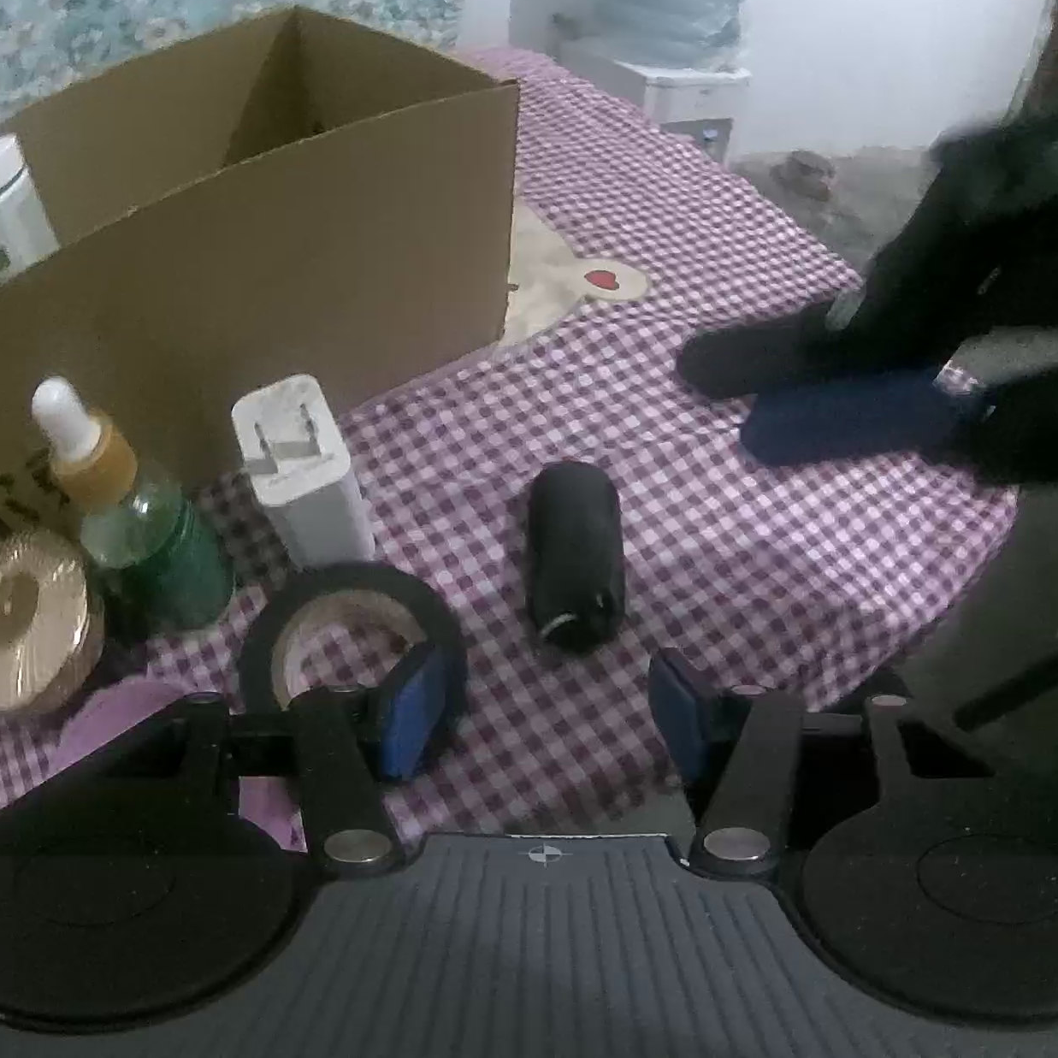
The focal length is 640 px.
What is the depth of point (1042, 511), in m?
0.93
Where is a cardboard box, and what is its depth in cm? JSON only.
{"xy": [203, 245], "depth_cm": 14.1}
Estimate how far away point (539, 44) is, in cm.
91.8
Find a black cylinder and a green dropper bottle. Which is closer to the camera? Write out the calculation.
Black cylinder: at (576, 558), depth ≈ 18.4 cm
Green dropper bottle: at (126, 503), depth ≈ 13.2 cm
Depths: 13.2 < 18.4
Answer: green dropper bottle
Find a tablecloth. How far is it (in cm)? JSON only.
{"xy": [760, 545], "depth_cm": 21.0}
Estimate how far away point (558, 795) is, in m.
0.16
